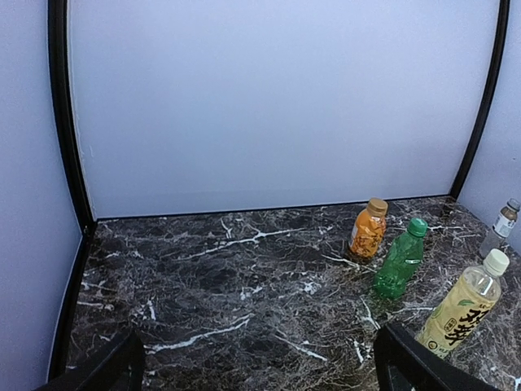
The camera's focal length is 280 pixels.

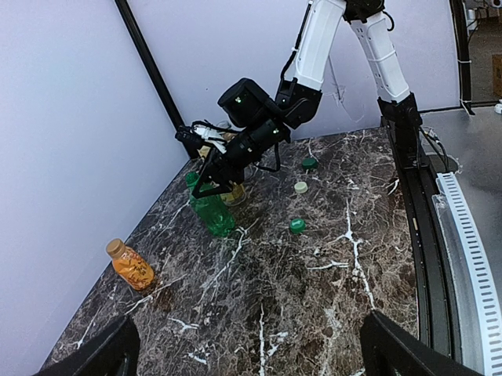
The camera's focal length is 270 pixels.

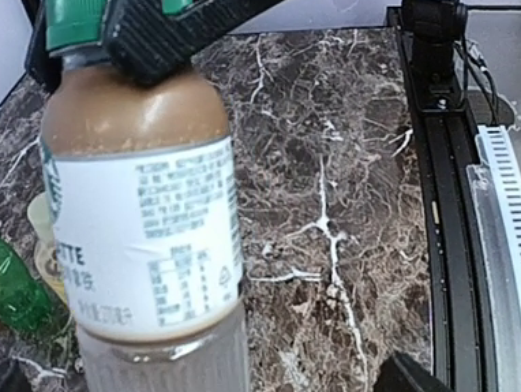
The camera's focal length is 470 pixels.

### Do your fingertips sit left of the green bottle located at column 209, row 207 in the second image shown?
Nope

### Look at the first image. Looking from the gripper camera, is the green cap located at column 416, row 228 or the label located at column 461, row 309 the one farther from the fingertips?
green cap

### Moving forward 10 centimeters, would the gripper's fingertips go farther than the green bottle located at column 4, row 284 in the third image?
Nope

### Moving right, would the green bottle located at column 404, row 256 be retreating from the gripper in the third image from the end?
Yep

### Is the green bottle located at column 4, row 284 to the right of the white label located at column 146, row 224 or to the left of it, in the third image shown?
left

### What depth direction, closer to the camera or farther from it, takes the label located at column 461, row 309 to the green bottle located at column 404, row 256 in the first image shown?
farther

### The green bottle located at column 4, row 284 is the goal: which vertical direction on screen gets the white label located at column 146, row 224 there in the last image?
down

